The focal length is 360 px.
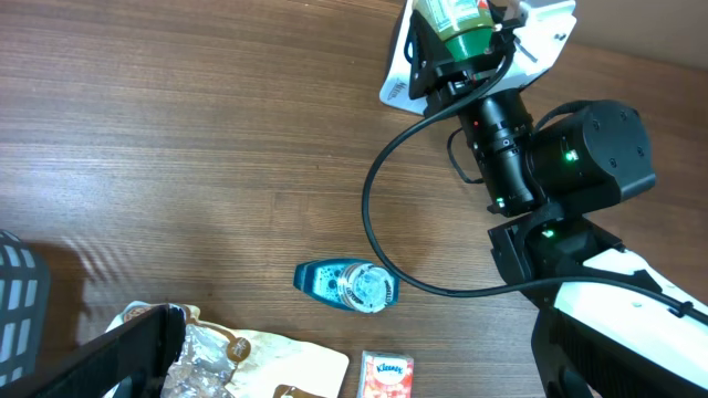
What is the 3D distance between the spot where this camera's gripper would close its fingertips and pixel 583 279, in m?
0.24

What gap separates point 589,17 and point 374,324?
53.4 cm

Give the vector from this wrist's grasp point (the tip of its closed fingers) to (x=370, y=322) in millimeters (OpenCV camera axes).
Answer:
(18, 103, 304)

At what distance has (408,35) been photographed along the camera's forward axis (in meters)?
0.40

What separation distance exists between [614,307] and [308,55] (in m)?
0.41

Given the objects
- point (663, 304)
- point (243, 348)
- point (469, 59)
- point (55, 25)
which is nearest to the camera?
point (663, 304)

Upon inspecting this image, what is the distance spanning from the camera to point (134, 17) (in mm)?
408

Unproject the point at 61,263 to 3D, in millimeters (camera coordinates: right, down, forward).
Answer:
(-284, 62, 343)

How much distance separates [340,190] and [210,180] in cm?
14.4

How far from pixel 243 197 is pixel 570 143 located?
0.31 metres

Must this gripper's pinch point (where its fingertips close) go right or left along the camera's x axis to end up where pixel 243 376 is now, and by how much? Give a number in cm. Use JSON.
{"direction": "left", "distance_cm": 10.5}

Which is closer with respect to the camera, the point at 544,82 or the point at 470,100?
the point at 470,100

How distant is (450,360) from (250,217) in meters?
0.28

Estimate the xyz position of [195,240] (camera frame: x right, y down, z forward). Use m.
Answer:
(-0.167, 0.043, 0.375)

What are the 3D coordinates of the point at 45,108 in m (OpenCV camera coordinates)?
(-0.320, -0.094, 0.367)

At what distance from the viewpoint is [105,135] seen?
375 mm

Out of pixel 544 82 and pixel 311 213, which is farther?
pixel 544 82

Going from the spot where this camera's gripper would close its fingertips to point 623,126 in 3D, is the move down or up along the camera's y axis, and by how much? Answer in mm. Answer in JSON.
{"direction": "up", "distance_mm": 87}

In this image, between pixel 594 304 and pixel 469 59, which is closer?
pixel 594 304

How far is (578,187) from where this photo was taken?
26.8 cm

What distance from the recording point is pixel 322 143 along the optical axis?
1.410 ft

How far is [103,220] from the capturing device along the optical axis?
1.176 feet

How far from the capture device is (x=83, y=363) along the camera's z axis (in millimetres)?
65

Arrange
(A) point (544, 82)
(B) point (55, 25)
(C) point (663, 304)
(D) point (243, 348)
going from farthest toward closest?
(A) point (544, 82) > (B) point (55, 25) > (D) point (243, 348) > (C) point (663, 304)

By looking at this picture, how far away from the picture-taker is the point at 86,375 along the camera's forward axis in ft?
0.21

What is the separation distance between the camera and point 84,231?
0.35 meters

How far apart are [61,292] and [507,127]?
43.8 cm
